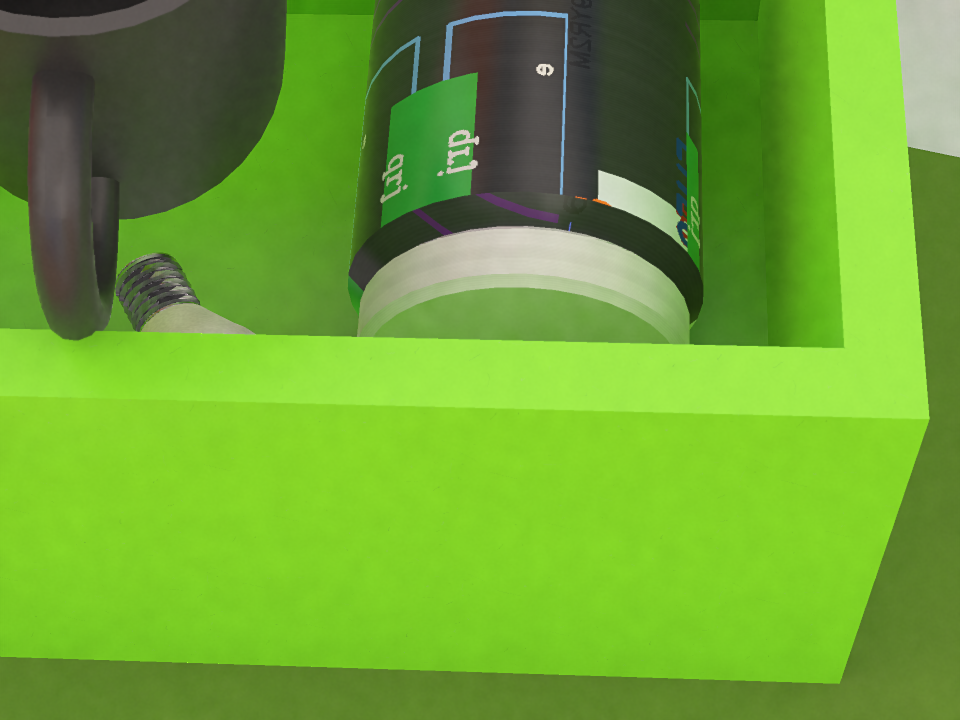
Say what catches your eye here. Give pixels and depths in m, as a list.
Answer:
- mug (148, 129): 0.349 m

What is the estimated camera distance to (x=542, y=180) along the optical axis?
40.2 cm

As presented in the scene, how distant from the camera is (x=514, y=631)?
1.356ft

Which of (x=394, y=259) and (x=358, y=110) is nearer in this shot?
(x=394, y=259)

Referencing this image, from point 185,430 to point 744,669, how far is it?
0.484 ft

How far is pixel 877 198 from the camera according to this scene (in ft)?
1.149

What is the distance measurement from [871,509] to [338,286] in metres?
0.172

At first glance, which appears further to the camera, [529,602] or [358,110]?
[358,110]

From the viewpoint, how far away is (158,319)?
1.472 feet

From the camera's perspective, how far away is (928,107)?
1.679ft

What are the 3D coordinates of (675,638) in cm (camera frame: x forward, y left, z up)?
(41.2, -4.1, -5.9)

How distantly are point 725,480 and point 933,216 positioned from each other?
17.0cm

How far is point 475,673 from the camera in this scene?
1.424ft

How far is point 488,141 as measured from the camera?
408mm

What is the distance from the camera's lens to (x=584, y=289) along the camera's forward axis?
0.396 meters

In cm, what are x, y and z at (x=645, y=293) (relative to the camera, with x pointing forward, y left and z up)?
(40.3, -3.4, 1.4)

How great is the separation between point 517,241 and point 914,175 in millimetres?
147

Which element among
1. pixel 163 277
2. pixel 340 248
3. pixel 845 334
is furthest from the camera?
pixel 340 248
